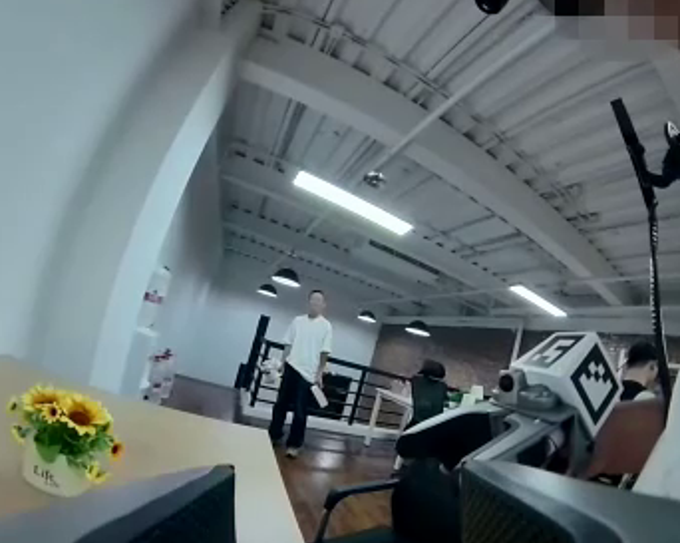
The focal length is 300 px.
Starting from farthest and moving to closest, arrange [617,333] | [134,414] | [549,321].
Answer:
[549,321], [617,333], [134,414]

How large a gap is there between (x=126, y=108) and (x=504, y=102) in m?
2.48

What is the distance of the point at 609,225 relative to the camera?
269.5 centimetres

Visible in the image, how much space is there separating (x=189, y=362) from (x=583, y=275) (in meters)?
5.88

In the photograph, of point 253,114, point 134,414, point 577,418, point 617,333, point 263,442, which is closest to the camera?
point 577,418

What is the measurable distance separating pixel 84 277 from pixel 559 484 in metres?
1.59

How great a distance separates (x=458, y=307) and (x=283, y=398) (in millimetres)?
3654

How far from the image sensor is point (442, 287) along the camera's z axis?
5218 millimetres

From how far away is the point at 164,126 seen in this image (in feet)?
4.40

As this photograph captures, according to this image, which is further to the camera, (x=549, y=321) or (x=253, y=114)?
(x=549, y=321)

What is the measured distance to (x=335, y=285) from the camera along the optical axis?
5.02 meters

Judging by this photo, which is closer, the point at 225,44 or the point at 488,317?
the point at 225,44

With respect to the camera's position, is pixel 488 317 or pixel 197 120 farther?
pixel 488 317

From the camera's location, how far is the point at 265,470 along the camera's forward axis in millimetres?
696

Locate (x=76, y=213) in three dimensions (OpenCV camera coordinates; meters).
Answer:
(-1.132, -0.279, 1.059)

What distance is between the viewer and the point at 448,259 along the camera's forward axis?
4.39m

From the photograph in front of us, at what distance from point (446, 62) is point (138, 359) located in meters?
2.97

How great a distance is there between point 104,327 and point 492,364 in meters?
5.45

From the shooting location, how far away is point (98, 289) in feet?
3.68

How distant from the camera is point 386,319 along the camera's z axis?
16.663ft

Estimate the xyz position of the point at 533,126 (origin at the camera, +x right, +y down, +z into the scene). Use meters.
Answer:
(1.564, -1.223, 2.120)

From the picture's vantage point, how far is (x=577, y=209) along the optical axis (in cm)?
271.8

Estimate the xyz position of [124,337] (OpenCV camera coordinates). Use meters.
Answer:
(-1.139, 0.321, 1.357)
